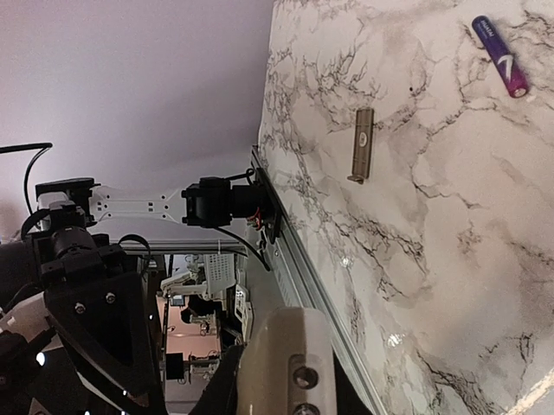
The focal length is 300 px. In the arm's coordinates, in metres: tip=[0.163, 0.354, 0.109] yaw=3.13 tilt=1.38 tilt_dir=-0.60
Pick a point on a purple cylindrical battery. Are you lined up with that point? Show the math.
Purple cylindrical battery: pixel (514, 79)
Where the gripper would land if lowered straight down: (476, 313)
Gap right in the image ~ 0.040 m
Gap up in the image ~ 0.100 m
Image right, in the arm's axes = (cos(yaw), sin(yaw)) = (cos(3.13), sin(3.13)) = (-1.000, 0.012)
Image up, in the arm's axes = (-sin(yaw), cos(yaw)) = (-0.012, -1.000)
Move = gap right * image right + gap up * image up = 0.040 * (-1.000, 0.012) + 0.100 * (-0.012, -1.000) = (-0.041, -0.100) m
Goal = tip + move = (0.163, 0.354) + (-0.041, -0.100) = (0.122, 0.254) m
Distance to move = sqrt((-0.041)**2 + (-0.100)**2) = 0.108 m
Lined up (within 0.02 m)? 0.108 >= 0.02, so no
